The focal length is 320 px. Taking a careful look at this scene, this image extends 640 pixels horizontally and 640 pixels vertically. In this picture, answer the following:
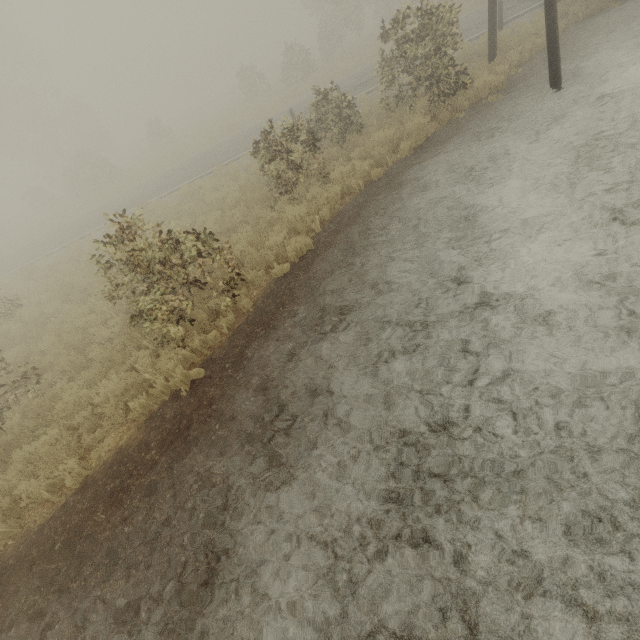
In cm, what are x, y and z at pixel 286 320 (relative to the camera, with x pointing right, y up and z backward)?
(-67, -1, -638)

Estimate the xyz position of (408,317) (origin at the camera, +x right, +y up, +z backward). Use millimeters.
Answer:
(1466, 41, -5301)

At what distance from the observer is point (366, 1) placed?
83.2 feet

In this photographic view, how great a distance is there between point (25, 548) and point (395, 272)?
24.8ft

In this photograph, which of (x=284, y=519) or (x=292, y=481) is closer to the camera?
(x=284, y=519)

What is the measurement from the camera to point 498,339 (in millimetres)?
4445

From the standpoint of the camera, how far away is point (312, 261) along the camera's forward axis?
296 inches

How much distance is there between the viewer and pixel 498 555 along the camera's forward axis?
9.72ft

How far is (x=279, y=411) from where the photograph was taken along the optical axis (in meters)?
4.93

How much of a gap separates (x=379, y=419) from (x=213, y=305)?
4.46 meters

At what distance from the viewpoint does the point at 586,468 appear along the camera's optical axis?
10.4 ft

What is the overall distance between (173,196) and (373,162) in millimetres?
12057

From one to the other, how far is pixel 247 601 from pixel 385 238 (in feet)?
21.2

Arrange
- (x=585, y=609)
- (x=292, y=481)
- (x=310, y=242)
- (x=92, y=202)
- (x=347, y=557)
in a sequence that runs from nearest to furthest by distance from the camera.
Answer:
1. (x=585, y=609)
2. (x=347, y=557)
3. (x=292, y=481)
4. (x=310, y=242)
5. (x=92, y=202)

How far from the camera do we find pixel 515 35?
12.9 m

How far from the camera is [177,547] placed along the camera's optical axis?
160 inches

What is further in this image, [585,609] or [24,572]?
[24,572]

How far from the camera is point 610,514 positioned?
289cm

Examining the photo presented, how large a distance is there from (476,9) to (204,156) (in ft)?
62.6

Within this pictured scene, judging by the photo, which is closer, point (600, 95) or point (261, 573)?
point (261, 573)

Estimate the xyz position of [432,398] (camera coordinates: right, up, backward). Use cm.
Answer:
(148, -103, -420)

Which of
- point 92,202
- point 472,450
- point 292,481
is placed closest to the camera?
point 472,450
